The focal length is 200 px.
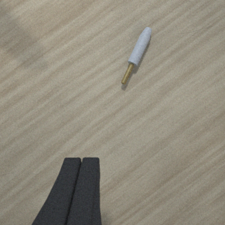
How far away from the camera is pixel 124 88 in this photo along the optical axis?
0.536ft

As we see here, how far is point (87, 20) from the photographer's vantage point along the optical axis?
16.7 cm

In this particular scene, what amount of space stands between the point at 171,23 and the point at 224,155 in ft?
0.382

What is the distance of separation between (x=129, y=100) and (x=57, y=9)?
3.84 inches

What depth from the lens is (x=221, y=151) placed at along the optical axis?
0.159 metres

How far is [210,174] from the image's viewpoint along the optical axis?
15.8 centimetres

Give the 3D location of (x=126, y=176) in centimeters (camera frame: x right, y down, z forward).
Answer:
(1.2, 5.3, 16.1)

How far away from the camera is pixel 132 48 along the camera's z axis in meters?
0.164

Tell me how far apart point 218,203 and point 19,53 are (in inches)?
8.04

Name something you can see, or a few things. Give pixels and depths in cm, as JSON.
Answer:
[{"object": "plug", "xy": [137, 52], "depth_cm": 15.5}]

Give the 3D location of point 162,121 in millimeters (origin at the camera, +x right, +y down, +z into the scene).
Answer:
(41, 7, 161)

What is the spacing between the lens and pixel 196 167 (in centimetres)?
15.9

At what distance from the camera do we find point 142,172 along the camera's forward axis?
0.161 metres

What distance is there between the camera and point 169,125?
0.161 meters

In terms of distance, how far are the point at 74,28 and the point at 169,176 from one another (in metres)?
0.145
